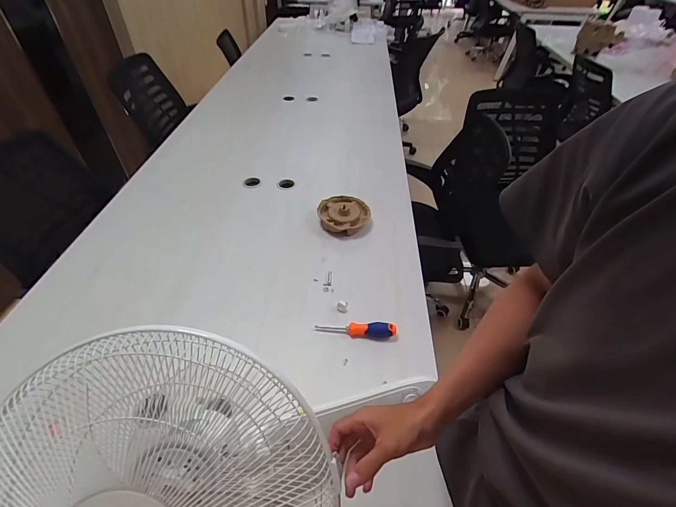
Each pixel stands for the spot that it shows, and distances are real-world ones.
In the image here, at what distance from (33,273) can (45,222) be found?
5.94 inches

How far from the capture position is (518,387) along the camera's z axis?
39.1 centimetres

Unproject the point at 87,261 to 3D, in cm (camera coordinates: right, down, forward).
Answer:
(-77.5, 2.4, 106.4)

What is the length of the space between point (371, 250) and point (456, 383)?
62.5 centimetres

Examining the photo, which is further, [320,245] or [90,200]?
[90,200]

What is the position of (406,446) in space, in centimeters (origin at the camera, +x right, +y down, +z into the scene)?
(8.0, 22.5, 40.0)

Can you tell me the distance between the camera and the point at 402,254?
105.1 cm

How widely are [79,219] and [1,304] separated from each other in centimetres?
81.0

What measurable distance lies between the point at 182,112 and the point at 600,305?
1.85 m

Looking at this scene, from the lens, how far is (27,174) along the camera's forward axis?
98.3 cm

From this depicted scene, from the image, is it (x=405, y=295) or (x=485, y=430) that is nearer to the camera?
(x=485, y=430)

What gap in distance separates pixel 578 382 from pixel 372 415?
0.803ft

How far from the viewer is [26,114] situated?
58.19 inches

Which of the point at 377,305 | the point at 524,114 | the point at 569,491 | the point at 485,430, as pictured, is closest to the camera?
the point at 569,491

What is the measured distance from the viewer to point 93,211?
1.13 metres

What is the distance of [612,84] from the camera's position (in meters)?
1.62

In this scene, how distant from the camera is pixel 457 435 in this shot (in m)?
0.48

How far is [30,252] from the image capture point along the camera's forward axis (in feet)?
3.21

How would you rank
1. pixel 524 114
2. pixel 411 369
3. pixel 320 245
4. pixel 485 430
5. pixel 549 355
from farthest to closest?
pixel 524 114 > pixel 320 245 > pixel 411 369 > pixel 485 430 > pixel 549 355

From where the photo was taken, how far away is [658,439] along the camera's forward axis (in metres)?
0.21

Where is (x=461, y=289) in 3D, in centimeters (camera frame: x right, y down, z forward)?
(64.4, 18.7, 179.0)

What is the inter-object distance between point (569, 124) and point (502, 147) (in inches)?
29.77
